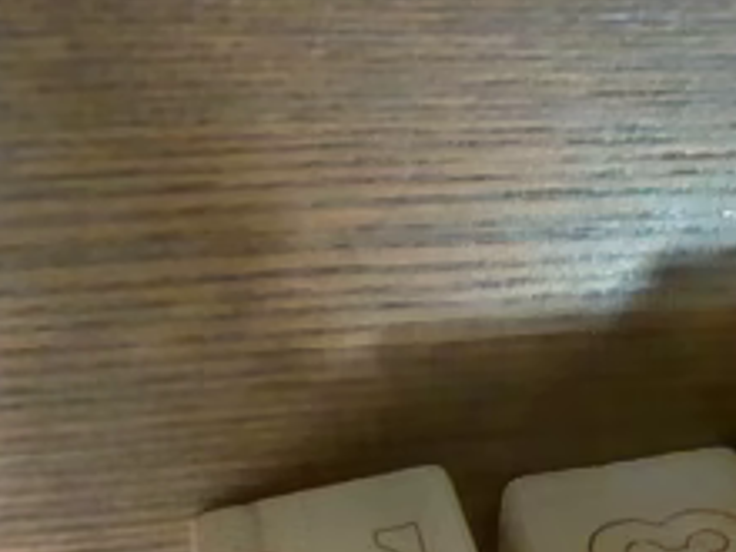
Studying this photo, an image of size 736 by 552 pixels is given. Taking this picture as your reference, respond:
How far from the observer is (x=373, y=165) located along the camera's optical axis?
103 millimetres

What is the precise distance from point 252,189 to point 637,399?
0.171 ft

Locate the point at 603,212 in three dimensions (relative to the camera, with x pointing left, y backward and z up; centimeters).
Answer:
(-2.4, -11.0, 0.6)

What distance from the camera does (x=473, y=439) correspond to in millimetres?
123

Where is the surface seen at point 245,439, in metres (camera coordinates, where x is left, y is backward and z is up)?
(0.013, -0.118, -0.018)

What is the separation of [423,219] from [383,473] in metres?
0.033

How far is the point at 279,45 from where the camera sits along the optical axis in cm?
9.5

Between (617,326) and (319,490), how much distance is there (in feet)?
0.123

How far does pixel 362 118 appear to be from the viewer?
0.100 meters

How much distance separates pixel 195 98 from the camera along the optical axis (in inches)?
3.81

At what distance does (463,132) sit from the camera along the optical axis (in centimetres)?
10.3

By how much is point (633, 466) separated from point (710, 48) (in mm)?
50

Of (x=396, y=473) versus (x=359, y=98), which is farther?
(x=396, y=473)

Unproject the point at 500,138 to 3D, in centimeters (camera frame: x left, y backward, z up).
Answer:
(-1.3, -10.3, 1.3)

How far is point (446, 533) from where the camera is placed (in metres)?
0.115

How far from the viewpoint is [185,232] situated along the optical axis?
10.4 centimetres

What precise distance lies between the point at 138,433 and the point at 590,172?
0.054m

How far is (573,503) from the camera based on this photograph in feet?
0.397

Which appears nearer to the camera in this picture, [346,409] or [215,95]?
[215,95]
